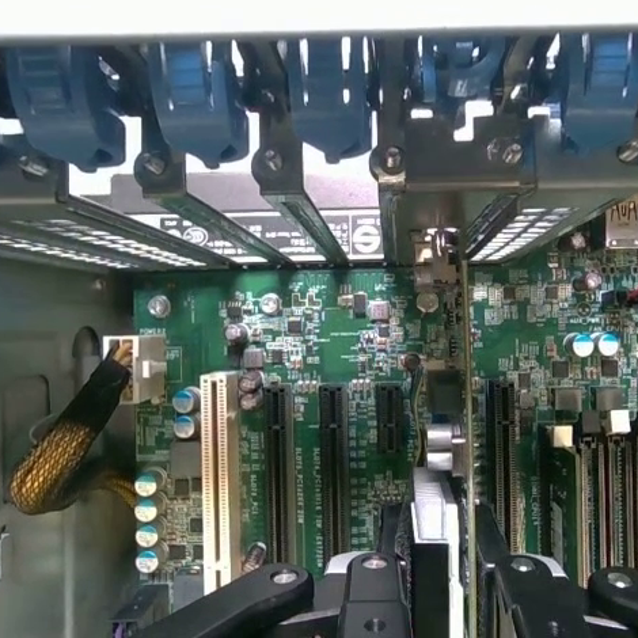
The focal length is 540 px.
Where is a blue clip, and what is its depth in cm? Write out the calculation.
Pixel: (61, 91)
Endpoints: (19, 118), (115, 94)
Apparent size = sqrt((115 - 19)**2 + (118 - 94)**2) = 99 px
Physical size ~ 1.4 cm
Depth = focal length * physical size / apparent size = 540 * 1.4 / 99 = 7.6 cm
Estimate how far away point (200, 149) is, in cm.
8.4
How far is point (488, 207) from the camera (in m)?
0.106
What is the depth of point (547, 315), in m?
0.201
